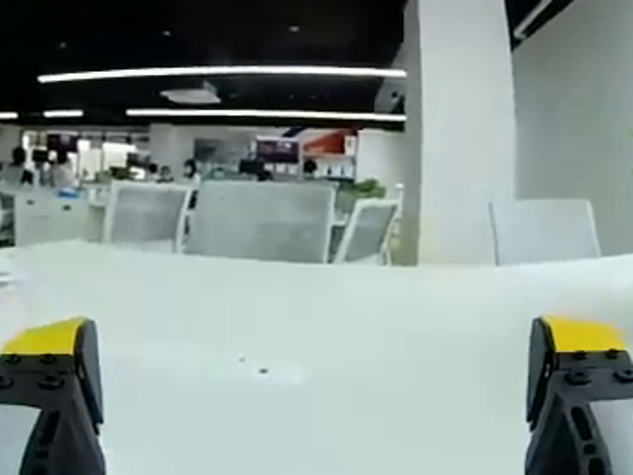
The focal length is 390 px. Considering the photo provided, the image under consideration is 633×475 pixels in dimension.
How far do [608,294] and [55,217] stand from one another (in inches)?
117.15

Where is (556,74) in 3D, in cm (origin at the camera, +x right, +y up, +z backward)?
(193.9, 119.3, -244.6)

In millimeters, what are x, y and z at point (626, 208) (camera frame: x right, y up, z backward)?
(1830, 57, -1756)

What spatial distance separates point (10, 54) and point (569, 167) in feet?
20.55

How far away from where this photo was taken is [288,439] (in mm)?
287

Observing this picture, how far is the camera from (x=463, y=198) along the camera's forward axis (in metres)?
2.58

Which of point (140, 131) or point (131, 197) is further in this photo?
point (140, 131)

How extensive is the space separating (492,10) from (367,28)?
126.4 centimetres

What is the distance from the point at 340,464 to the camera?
256 mm

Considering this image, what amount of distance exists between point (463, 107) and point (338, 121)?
88.54 inches

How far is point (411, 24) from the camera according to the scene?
2.71 m

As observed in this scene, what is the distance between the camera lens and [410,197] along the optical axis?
9.258 feet

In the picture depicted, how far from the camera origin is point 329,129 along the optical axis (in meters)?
4.60

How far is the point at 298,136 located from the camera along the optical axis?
4584 mm

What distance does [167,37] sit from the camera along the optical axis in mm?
3496

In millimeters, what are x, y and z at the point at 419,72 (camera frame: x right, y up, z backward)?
(776, 1202, -2613)

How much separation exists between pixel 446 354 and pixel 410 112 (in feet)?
8.85

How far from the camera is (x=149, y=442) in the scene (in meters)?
0.25

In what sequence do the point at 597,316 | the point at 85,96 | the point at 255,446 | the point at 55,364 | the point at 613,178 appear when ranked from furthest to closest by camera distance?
the point at 85,96, the point at 613,178, the point at 597,316, the point at 255,446, the point at 55,364

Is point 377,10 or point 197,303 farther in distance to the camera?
point 377,10

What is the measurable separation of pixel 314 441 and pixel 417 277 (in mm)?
599

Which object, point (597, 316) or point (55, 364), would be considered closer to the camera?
point (55, 364)

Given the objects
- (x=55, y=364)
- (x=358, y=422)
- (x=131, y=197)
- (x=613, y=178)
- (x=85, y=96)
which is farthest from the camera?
(x=85, y=96)
